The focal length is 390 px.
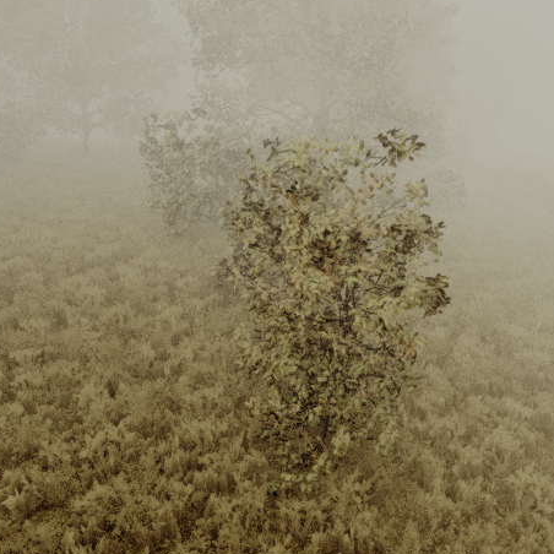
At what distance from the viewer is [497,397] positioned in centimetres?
641

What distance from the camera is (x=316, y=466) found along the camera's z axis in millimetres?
4566

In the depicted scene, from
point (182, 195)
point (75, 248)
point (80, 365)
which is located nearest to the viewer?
point (80, 365)

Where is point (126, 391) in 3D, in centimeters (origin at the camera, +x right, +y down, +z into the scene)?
(-209, 158, 604)

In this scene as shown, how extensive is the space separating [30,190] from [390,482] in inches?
742

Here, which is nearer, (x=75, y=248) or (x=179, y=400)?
(x=179, y=400)

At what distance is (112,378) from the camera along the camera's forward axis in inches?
274

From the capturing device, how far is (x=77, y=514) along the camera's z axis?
4.94m

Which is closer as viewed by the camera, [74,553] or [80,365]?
[74,553]

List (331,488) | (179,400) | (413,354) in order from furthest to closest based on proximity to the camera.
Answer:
1. (179,400)
2. (331,488)
3. (413,354)

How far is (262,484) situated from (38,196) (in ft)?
54.7

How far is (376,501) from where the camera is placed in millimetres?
5144

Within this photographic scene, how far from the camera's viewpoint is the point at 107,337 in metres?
8.05

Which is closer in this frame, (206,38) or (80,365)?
(80,365)

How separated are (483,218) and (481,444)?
1471 centimetres

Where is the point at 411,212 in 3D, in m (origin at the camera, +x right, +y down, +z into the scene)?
(1.36, -0.66, 3.78)

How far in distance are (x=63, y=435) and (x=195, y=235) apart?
28.1ft

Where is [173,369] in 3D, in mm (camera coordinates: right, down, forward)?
(-1784, 1592, 7410)

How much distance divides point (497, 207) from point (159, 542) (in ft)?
70.5

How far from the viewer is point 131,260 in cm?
1062

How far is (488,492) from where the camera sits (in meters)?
5.19

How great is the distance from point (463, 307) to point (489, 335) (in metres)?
1.16

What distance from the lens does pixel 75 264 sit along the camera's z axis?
10.9 m
